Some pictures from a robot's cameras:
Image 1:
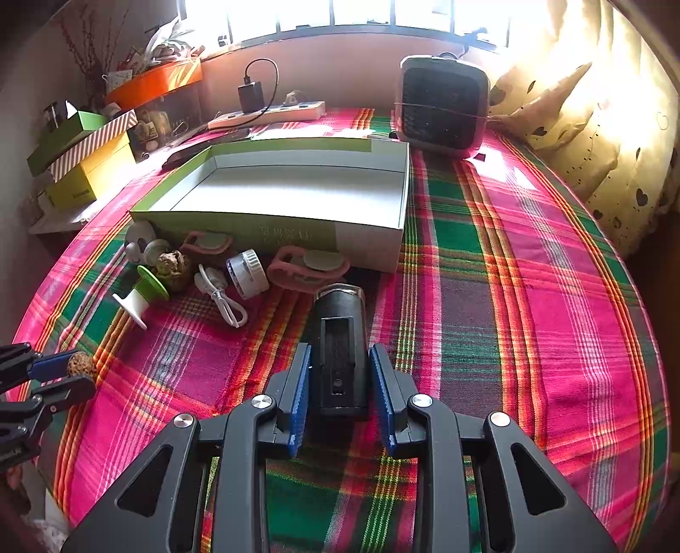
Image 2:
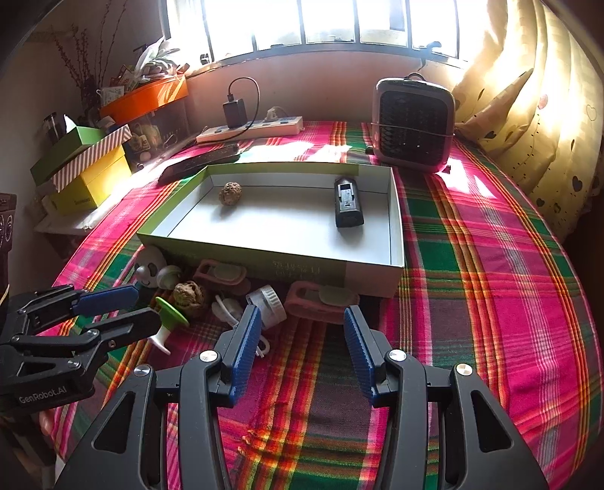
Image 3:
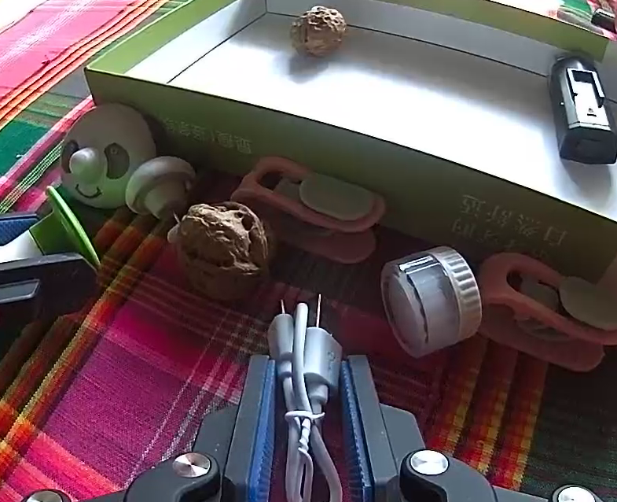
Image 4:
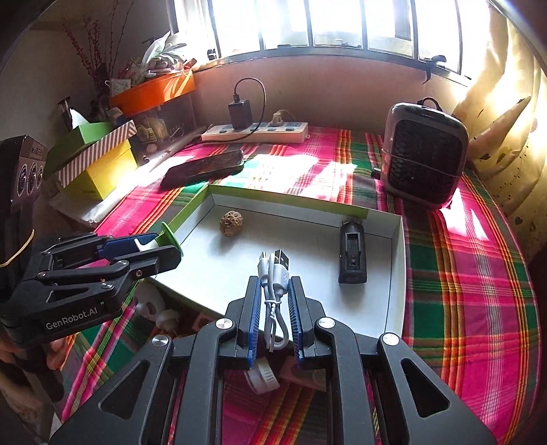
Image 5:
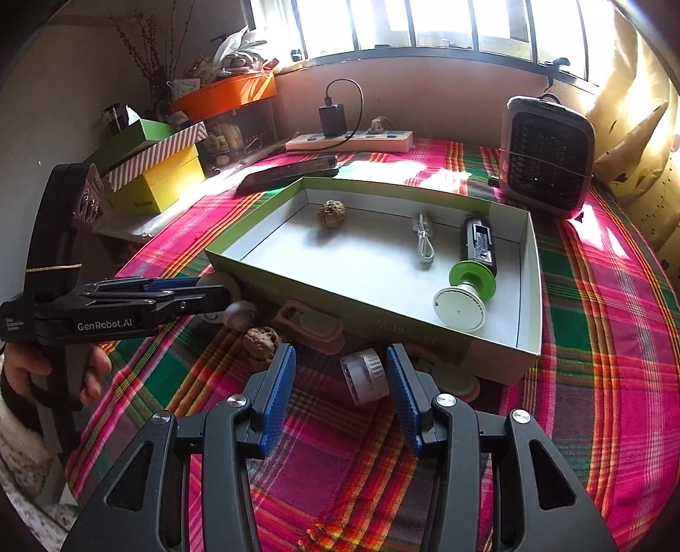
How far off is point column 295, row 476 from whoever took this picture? About 0.106 metres.
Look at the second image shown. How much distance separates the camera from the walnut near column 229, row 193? Close to 0.251 metres.
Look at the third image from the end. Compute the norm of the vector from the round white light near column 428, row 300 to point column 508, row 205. ~0.037 metres
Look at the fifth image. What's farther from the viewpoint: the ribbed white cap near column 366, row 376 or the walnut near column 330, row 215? I think the walnut.
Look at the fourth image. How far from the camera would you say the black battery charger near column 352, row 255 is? It's about 0.181 metres away.
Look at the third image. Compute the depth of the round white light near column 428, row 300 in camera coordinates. The camera is 0.118 metres from the round white light near column 428, row 300.
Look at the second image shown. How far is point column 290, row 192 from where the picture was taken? Roughly 0.272 metres.
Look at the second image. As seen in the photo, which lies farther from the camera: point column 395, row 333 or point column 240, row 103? Probably point column 240, row 103.
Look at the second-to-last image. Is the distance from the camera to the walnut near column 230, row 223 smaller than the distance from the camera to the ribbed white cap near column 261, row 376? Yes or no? No
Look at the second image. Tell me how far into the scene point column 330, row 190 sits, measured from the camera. The depth is 0.265 metres.
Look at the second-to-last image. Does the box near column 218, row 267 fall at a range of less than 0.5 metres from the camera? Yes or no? Yes
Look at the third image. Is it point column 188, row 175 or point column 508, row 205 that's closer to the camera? Point column 508, row 205 is nearer the lens.
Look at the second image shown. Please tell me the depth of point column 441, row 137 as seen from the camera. Close to 0.235 metres.
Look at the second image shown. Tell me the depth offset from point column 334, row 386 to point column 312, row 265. My estimate is 0.029 metres.
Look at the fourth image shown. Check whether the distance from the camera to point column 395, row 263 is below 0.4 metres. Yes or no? Yes
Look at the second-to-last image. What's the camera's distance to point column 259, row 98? Estimated at 0.519 metres.
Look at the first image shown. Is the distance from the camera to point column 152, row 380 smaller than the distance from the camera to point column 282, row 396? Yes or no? No
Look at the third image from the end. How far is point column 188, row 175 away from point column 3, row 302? Somewhere around 0.076 metres.
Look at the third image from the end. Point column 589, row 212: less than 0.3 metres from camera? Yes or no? Yes
